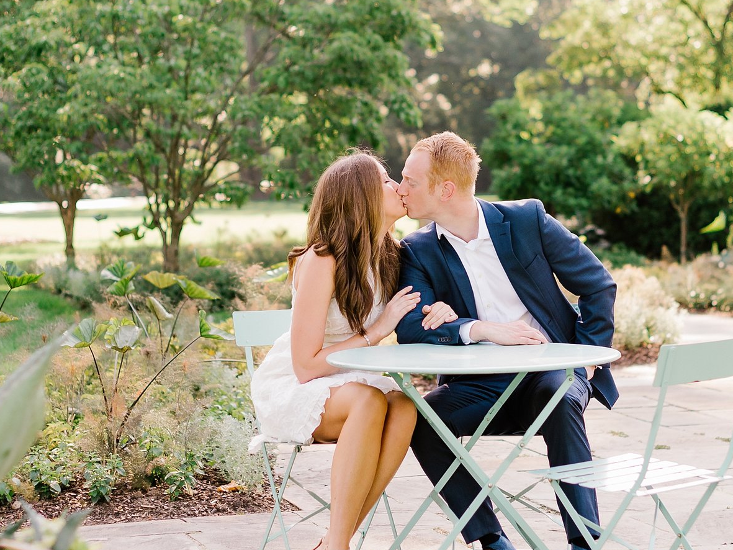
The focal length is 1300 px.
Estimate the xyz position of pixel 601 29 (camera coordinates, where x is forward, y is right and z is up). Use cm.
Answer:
(2577, 472, 493)

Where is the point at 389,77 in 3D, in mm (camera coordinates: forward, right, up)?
(12262, 218, 1880)

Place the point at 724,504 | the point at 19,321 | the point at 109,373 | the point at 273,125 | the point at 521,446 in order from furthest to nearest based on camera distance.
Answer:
the point at 273,125 → the point at 19,321 → the point at 109,373 → the point at 724,504 → the point at 521,446

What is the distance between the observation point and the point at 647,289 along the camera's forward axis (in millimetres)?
10455

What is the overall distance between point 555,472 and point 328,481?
2.35 m

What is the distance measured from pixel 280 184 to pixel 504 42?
28.2m

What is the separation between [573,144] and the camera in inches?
619

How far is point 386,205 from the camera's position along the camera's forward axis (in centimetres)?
431

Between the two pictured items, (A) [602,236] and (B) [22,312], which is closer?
(B) [22,312]

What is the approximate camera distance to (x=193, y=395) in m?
6.64

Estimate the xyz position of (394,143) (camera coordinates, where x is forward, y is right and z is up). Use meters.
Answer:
(36.97, 0.80, 3.76)

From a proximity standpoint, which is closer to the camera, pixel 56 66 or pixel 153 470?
pixel 153 470

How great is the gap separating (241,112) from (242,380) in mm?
5567

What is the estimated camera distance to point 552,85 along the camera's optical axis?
95.5ft

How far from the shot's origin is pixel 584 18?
25.8 meters

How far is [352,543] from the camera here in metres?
4.81

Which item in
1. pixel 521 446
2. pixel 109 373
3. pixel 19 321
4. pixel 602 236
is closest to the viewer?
pixel 521 446

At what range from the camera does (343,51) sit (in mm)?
11680

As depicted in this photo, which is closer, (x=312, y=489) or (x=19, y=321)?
(x=312, y=489)

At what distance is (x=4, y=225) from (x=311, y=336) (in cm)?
2361

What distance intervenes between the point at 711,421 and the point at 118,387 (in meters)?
3.36

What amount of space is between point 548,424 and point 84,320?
82.1 inches

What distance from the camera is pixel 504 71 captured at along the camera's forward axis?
1536 inches
